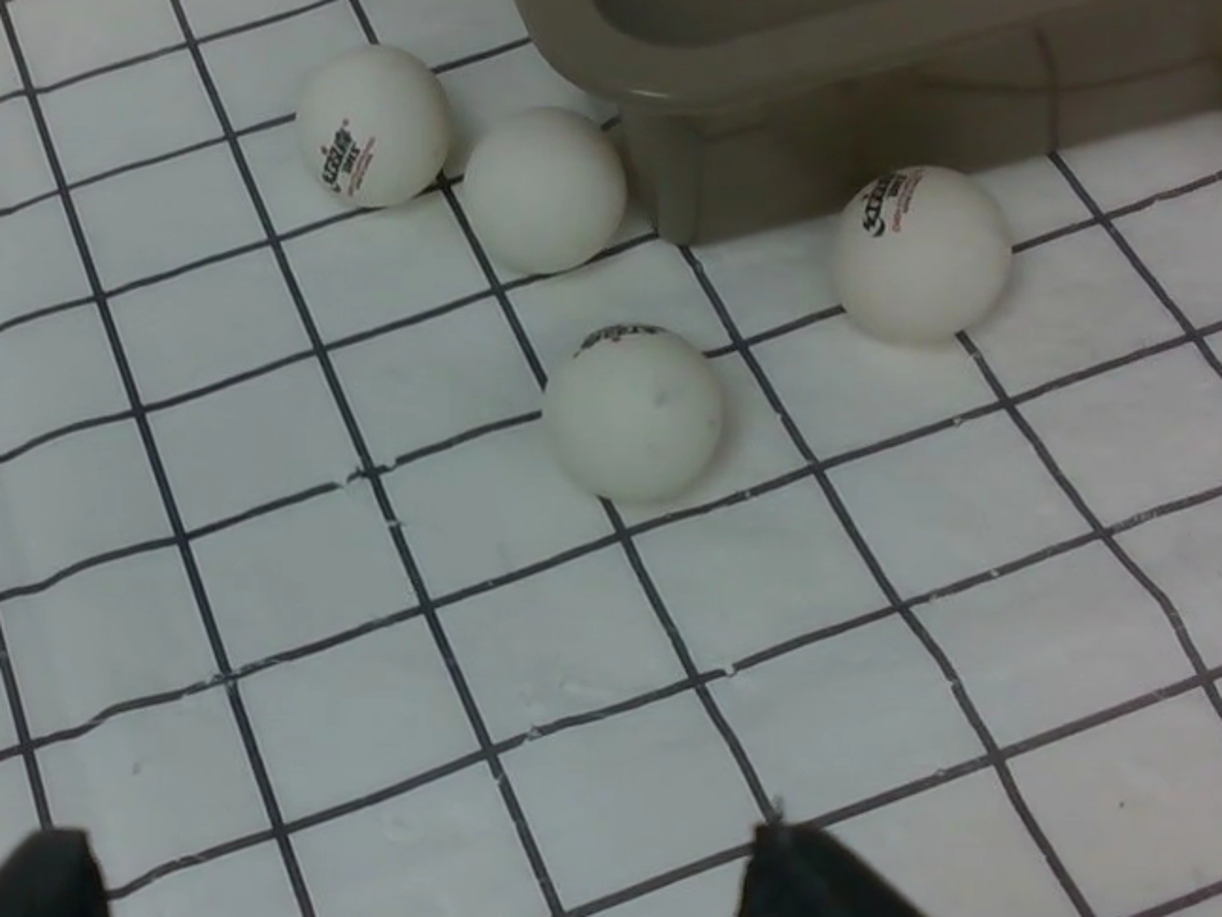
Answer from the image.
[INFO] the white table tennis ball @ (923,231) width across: 4 cm
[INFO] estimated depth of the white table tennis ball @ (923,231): 38 cm
